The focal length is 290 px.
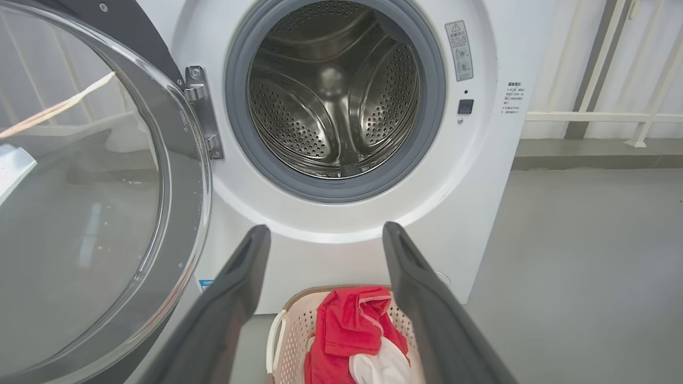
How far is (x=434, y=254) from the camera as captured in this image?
55.6 cm

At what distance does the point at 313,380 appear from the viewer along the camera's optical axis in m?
0.486

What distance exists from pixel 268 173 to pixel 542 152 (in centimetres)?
147.4

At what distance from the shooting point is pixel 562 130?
142.4 cm

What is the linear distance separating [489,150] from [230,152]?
0.430m

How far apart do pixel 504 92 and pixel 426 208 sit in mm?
225

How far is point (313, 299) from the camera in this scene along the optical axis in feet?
1.783

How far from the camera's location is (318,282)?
625 mm

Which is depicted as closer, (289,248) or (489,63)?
(489,63)

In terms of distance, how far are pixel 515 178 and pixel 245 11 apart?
138.3 cm

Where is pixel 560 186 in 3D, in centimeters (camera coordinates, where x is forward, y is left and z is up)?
(132.0, -103.3, 2.6)

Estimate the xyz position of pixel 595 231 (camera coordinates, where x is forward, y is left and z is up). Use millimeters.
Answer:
(1067, -984, -152)

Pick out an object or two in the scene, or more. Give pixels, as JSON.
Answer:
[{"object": "washing machine door", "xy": [67, 182]}]

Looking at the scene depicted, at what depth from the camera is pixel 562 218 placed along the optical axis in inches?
44.76

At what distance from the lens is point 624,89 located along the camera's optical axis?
4.298ft

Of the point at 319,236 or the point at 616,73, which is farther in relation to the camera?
the point at 616,73

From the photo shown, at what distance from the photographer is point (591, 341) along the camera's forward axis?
64.5cm

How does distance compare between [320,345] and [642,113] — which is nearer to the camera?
[320,345]
